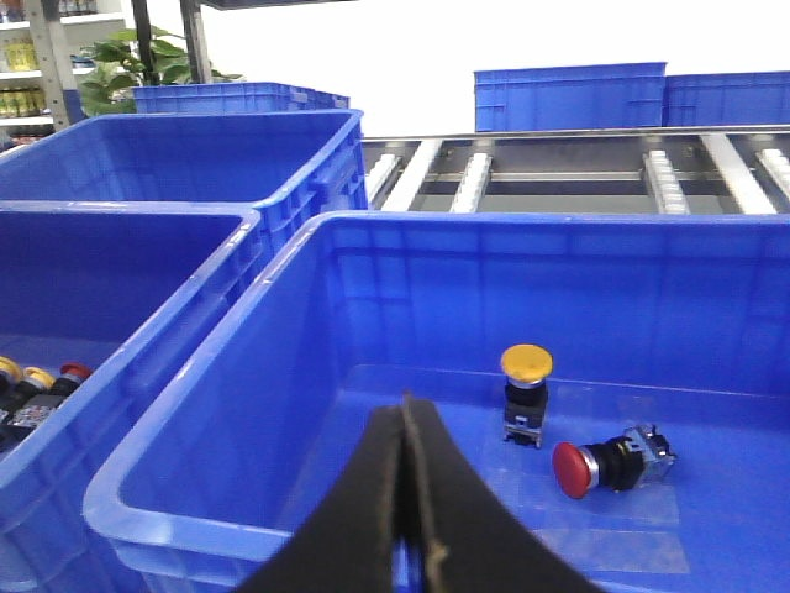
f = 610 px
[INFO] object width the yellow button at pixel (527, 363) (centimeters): 3.7
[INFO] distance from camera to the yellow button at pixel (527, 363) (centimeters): 45.7
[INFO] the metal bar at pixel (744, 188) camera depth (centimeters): 84.7
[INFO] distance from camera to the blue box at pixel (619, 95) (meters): 1.409
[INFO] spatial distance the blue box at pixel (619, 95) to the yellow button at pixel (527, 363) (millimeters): 1151
